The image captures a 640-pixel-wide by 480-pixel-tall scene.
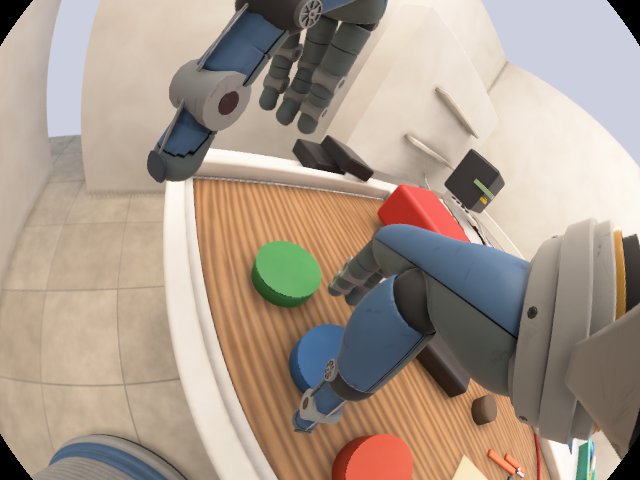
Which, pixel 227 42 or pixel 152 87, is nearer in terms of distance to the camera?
pixel 227 42

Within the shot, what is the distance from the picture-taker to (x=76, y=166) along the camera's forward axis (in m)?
0.943

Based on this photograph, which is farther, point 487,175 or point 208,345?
point 487,175

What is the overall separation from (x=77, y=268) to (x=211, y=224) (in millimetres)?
1064

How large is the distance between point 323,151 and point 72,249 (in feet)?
4.521

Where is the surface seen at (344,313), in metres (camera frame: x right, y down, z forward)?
(0.043, 0.127, 0.376)

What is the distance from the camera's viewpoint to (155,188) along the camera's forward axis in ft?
3.948

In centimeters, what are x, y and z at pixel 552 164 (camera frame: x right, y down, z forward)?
(234.0, -76.0, 130.1)

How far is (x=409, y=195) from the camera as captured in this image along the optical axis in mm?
537

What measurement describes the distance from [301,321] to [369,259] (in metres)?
0.175

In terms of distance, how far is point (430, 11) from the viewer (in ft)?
1.549

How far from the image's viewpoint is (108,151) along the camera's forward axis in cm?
83.5

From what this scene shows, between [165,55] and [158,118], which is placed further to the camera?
[158,118]

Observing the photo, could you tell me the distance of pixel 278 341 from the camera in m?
0.287

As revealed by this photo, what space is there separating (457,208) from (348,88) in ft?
3.811

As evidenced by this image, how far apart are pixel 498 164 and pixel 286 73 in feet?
8.618

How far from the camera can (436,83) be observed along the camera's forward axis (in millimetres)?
786

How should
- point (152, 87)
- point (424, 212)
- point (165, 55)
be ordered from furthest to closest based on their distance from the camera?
point (152, 87)
point (165, 55)
point (424, 212)

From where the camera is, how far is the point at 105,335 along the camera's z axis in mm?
579

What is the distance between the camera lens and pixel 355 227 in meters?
0.595

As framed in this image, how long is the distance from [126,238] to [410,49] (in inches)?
64.34

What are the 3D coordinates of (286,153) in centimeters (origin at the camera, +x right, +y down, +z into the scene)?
(-24.0, -61.9, 152.1)

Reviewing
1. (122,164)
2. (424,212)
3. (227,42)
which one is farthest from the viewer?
(122,164)
